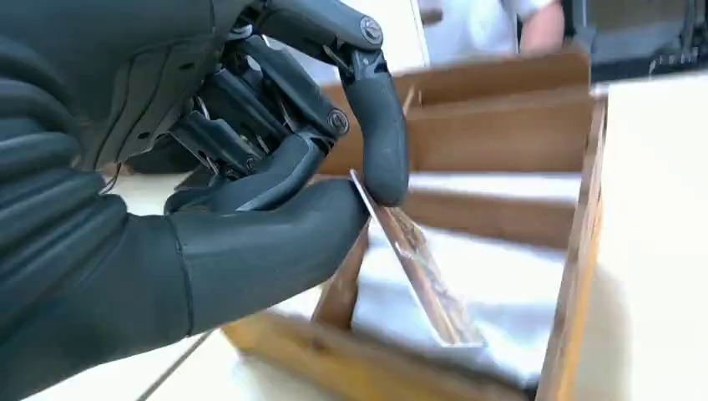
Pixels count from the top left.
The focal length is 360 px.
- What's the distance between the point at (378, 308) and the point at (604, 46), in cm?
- 313.4 cm.
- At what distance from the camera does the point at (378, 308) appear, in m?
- 0.178 m.
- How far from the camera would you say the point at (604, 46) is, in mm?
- 2511 mm.
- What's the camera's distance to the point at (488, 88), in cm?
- 21.4 cm.
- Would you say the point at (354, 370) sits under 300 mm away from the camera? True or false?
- True.
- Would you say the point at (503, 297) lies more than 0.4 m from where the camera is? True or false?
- False.
